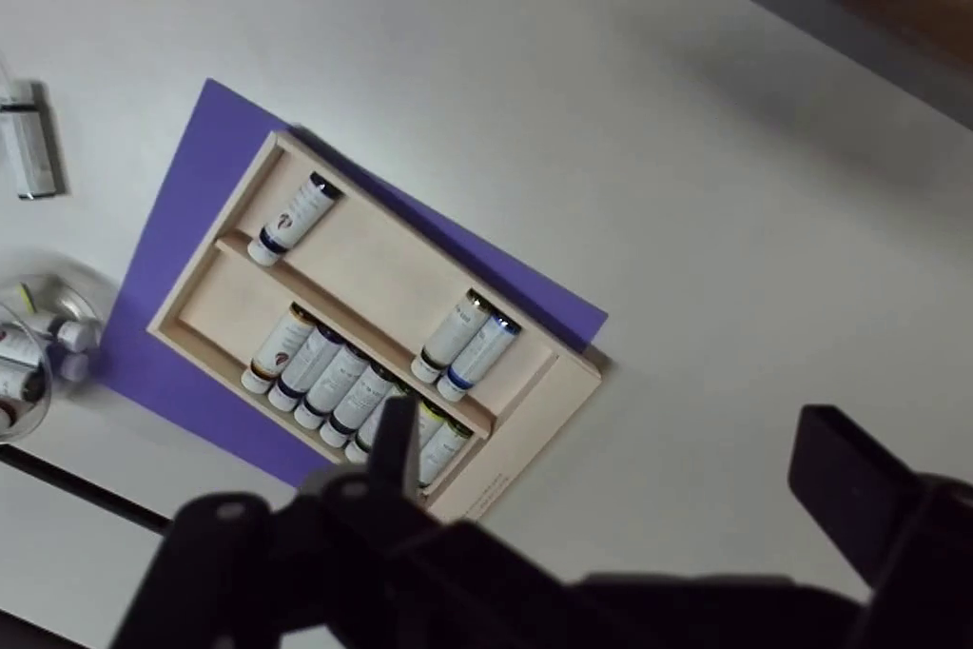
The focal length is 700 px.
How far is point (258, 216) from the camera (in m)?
0.510
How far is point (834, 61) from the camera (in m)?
0.460
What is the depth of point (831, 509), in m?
0.143
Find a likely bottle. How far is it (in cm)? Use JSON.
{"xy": [30, 153], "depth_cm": 49.6}
